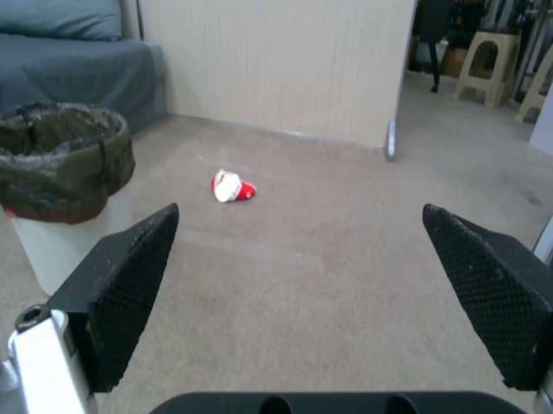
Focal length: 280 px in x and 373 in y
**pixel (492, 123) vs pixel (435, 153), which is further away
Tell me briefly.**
Pixel (492, 123) is the more distant one.

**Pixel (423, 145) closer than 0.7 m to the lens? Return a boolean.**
false

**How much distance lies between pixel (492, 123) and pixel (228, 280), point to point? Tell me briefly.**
Roughly 2.31 m.

